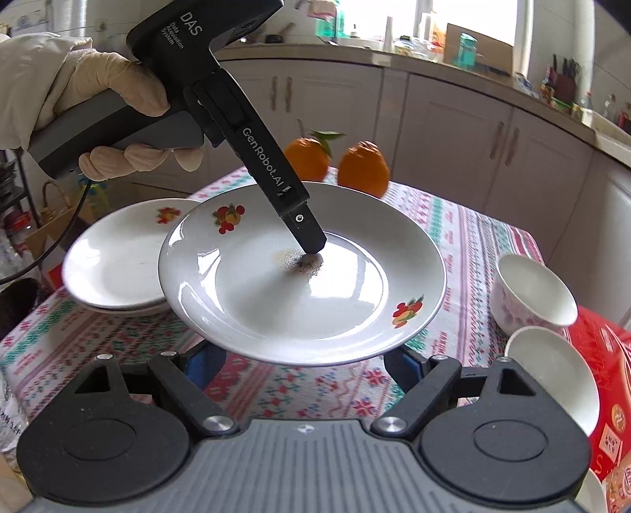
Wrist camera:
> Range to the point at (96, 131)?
13.4 centimetres
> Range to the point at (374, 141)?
96.6 centimetres
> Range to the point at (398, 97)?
83.8 centimetres
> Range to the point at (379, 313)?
15.9 centimetres
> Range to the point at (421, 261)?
16.9 centimetres
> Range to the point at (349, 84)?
87.1 centimetres
